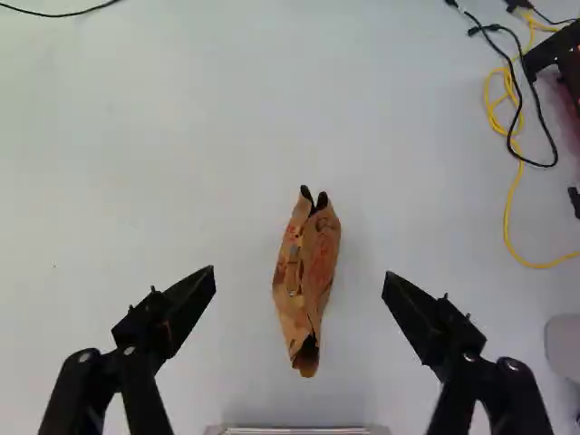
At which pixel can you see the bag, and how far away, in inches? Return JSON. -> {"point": [309, 275], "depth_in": 18.8}
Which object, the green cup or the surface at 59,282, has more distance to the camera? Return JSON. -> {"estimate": null}
